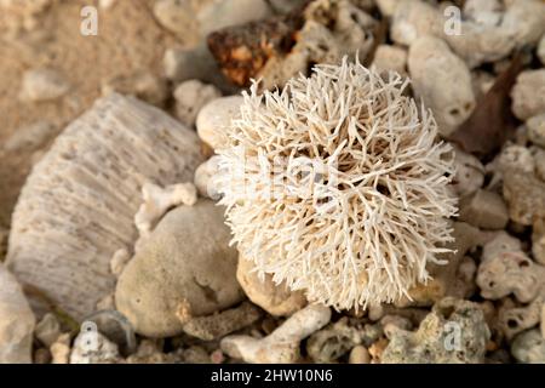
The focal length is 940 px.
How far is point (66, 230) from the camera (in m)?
0.373
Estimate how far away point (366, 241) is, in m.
0.302
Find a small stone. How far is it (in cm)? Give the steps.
Position in the image: (179, 272)
Endpoints: (135, 329), (223, 210)
Apparent size = √((223 - 135)² + (329 - 210)²) = 148 px
Physical size ≈ 5.6 cm
Distance = focal length · physical size / apparent size = 940 · 5.6 / 148 = 35.6 cm
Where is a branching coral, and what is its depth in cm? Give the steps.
Position in the image: (338, 184)
Endpoints: (280, 90), (403, 294)
Apparent size = √((403 - 280)² + (294 - 90)²) = 238 px
Physical size ≈ 7.8 cm
Distance = focal length · physical size / apparent size = 940 · 7.8 / 238 = 30.8 cm
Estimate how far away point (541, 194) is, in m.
0.341
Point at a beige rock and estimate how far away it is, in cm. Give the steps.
Position in the image: (93, 198)
Endpoints: (33, 304), (154, 108)
Apparent size = √((154 - 33)² + (304 - 108)²) = 230 px
Physical size ≈ 9.3 cm
Distance = focal length · physical size / apparent size = 940 · 9.3 / 230 = 38.0 cm
